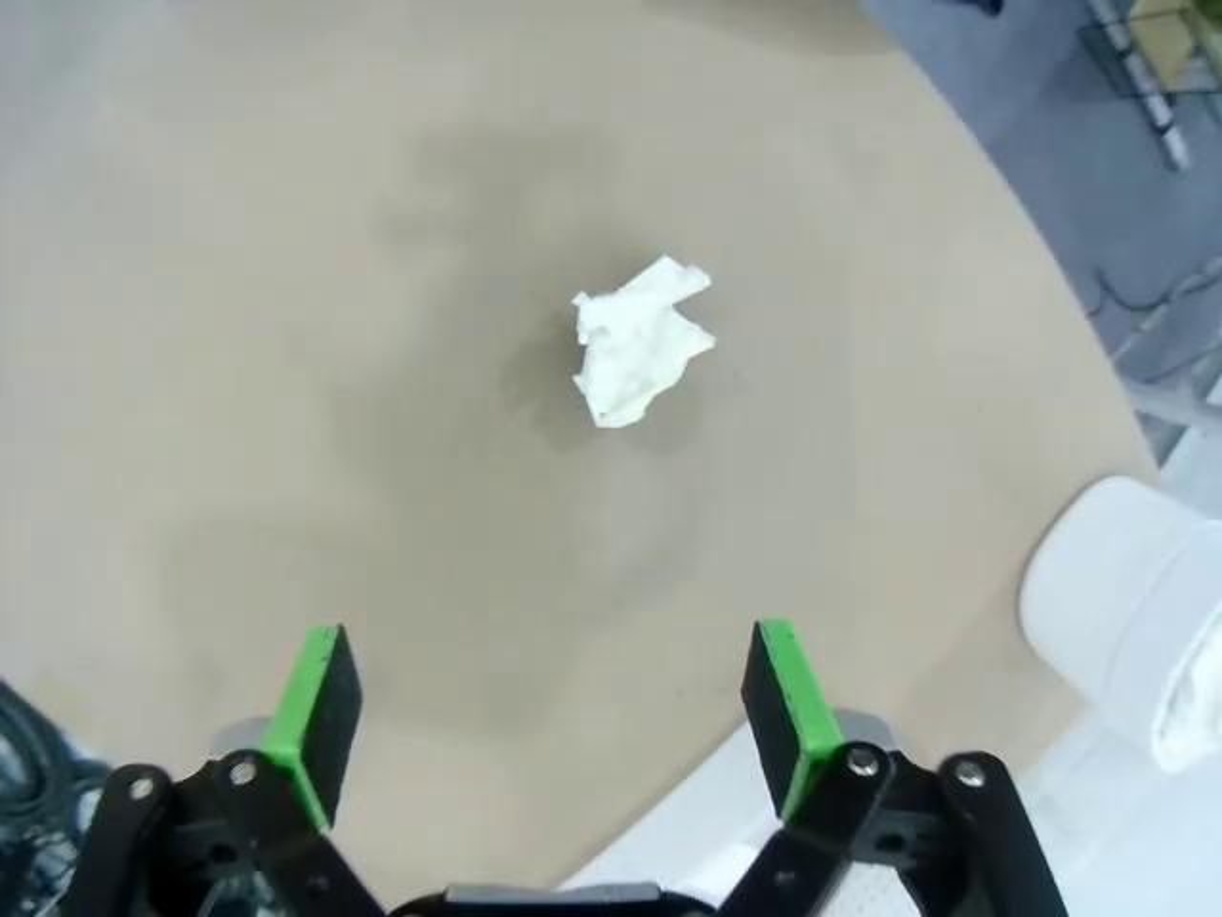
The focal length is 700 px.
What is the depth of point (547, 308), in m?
0.290
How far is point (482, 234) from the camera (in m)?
0.275
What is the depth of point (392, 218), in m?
0.267
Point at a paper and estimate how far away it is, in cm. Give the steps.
Pixel: (638, 342)
Edges: (623, 287), (668, 388)
Apparent size = sqrt((668 - 623)**2 + (388 - 287)**2) = 111 px
Physical size ~ 4.6 cm
Distance from the camera = focal length * physical size / apparent size = 700 * 4.6 / 111 = 29.0 cm
